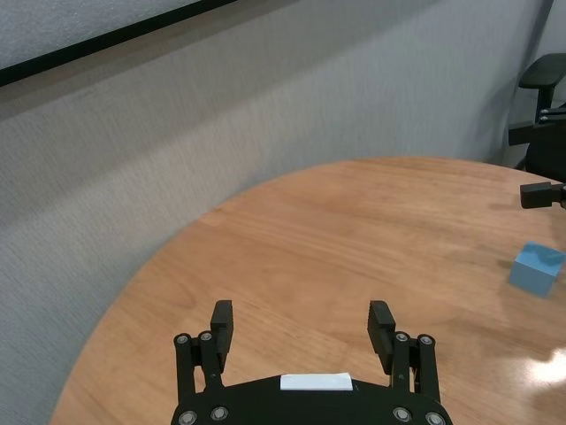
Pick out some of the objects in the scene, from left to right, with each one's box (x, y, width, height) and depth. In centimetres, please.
1. black office chair: [509, 53, 57, 129], 29.3 cm
2. blue cube: [510, 242, 56, 55], 28.6 cm

